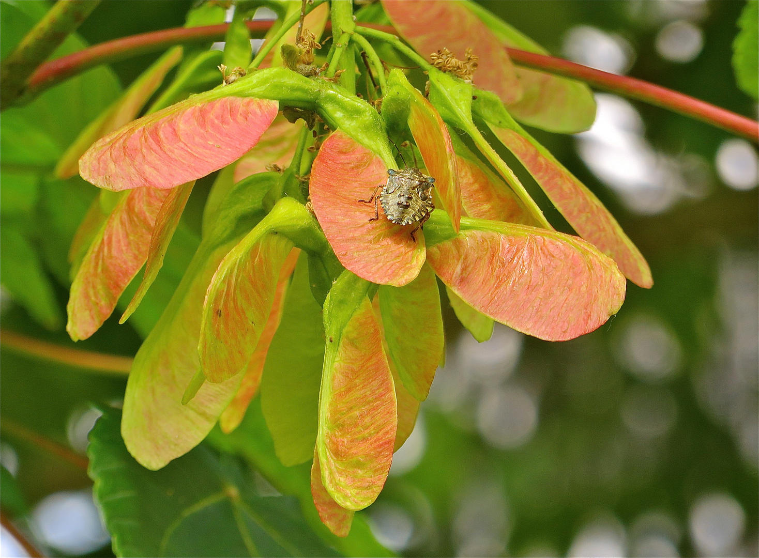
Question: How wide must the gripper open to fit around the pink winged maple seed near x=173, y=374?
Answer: approximately 1.5cm

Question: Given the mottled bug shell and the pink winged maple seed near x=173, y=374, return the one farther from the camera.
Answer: the pink winged maple seed

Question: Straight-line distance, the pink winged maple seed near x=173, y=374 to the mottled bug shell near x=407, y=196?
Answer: approximately 4.6cm

